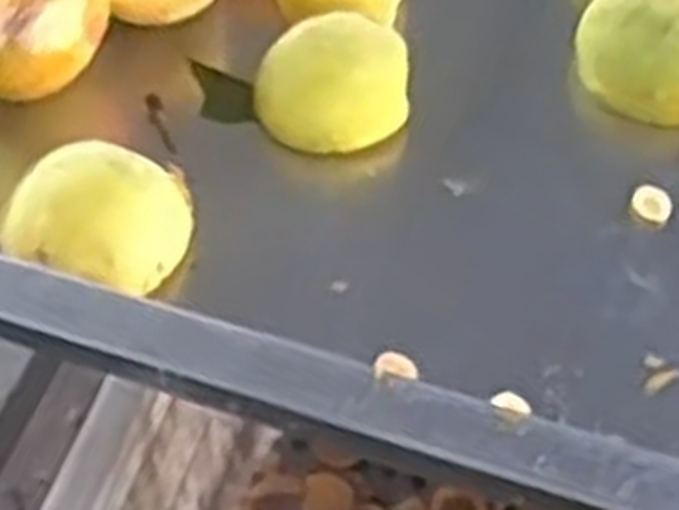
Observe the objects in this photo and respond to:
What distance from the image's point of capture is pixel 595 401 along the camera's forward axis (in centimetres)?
48.9

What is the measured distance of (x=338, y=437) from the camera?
430 mm

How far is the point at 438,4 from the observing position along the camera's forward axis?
23.98 inches

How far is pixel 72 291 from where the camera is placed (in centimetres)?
45.3

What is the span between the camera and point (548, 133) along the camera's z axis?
0.564 meters

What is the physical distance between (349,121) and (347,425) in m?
0.158

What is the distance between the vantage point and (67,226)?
1.638 feet

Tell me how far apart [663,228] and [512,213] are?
0.054 metres

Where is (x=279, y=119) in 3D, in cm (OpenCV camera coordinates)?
(-2.3, -5.1, 55.2)

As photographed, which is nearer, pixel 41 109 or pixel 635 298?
pixel 635 298

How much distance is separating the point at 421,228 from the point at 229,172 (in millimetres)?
77

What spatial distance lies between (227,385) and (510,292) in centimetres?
12.9

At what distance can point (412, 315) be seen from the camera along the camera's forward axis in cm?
51.0

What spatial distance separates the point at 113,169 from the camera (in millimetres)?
511

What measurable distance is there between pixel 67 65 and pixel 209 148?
62 mm

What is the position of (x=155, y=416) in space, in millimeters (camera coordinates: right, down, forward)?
(-85, 75, 668)

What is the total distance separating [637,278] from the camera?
0.522m

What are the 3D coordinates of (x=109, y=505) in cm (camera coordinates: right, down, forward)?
(-10.1, 11.0, 62.9)

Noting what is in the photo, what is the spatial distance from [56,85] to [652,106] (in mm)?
228
